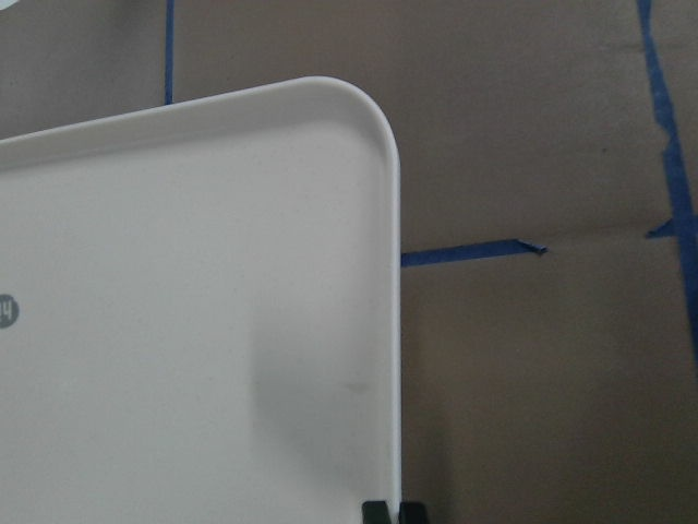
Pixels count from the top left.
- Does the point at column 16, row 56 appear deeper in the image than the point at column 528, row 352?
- Yep.
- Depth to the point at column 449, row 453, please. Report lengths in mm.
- 326 mm.
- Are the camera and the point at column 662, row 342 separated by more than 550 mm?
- Nope.
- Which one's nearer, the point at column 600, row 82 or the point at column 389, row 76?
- The point at column 600, row 82.
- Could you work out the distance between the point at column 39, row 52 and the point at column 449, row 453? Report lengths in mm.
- 654 mm.
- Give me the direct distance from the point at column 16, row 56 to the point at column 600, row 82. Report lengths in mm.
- 687 mm.
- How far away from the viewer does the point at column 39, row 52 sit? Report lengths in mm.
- 617 mm.
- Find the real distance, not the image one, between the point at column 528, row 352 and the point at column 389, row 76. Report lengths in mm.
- 223 mm.
